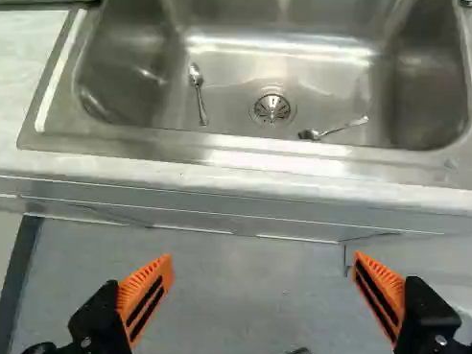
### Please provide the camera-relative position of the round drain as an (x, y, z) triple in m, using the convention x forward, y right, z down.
[0.535, 0.028, -0.225]

